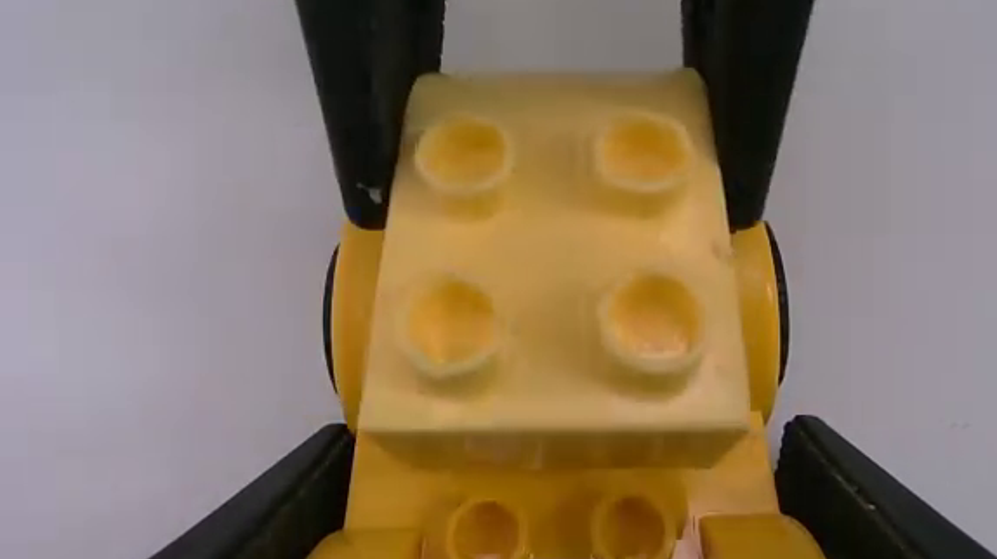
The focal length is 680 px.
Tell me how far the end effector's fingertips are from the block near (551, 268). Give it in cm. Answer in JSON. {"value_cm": 4.2}
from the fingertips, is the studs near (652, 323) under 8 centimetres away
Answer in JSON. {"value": true}
